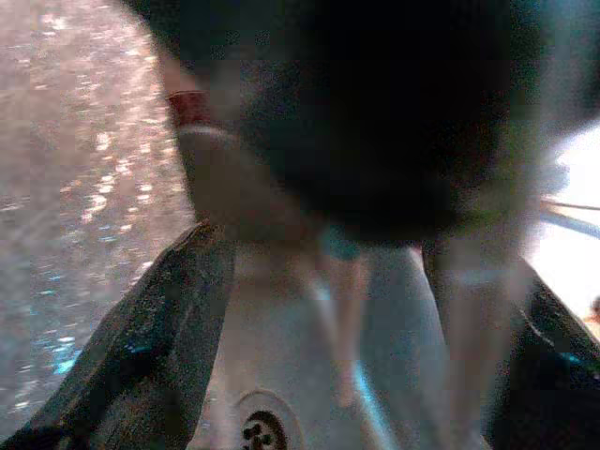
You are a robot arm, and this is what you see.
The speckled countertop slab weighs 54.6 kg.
Report the depth value at the sink drain at 258,429. Tell me briefly.
About 32.5 centimeters.
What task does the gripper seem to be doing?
It seems to be handling something over a sink, perhaps putting items in or taking them out.
Using depth, how far is pixel 144,97 from the sink drain at 258,429? Tell me briefly.
About 28.7 centimeters, straight-line.
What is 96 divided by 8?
12
Camera-to-pixel 345,406 range? Answer in a sentence.
It's 40.2 centimeters away.
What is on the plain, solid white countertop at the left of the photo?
The countertop is speckled, not plain white.
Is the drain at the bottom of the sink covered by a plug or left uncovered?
The drain is uncovered, with its holes showing.
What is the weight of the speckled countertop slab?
54.6 kg
What depth would a depth sensor at the camera report for pixel 307,428? Tell me briefly.
Maybe 35.7 centimeters.
